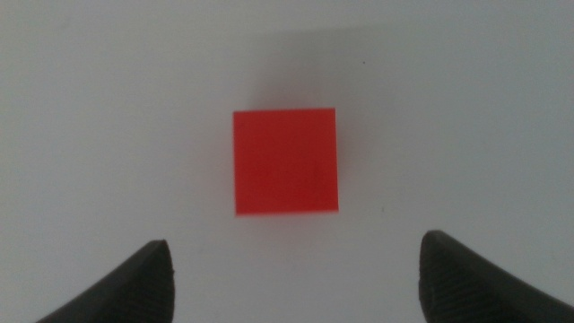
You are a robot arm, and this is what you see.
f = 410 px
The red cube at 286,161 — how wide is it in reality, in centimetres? My estimate is 4.9 centimetres.
